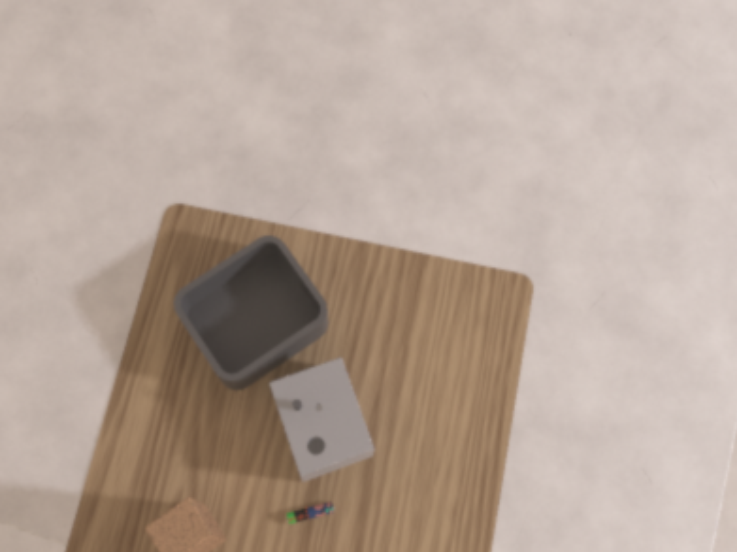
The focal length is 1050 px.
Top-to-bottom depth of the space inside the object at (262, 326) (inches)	1.9
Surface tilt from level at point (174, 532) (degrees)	0
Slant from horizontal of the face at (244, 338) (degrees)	0
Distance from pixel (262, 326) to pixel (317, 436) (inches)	5.5
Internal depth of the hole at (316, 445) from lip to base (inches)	0.4
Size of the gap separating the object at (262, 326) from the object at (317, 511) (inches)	5.0
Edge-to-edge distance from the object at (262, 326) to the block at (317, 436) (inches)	0.8
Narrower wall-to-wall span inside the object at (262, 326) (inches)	3.7
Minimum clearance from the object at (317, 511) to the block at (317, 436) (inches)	1.0
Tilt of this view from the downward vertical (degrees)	16
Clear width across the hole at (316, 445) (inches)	0.7
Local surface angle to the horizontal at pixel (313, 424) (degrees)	0
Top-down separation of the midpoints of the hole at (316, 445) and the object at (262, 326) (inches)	5.8
